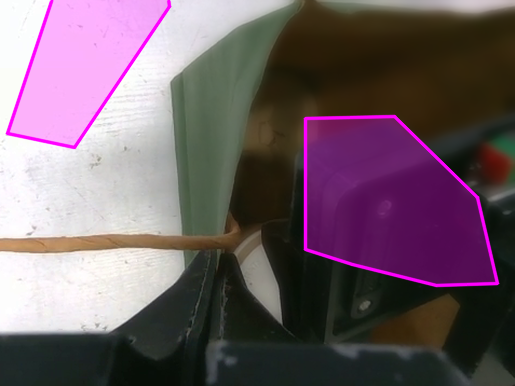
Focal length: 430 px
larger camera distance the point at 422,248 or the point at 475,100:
The point at 475,100
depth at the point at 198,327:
7.9 cm
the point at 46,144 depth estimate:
33.6 cm
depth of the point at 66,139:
34.0 cm
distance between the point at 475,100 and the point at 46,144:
30.3 cm
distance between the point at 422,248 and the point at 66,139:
31.8 cm
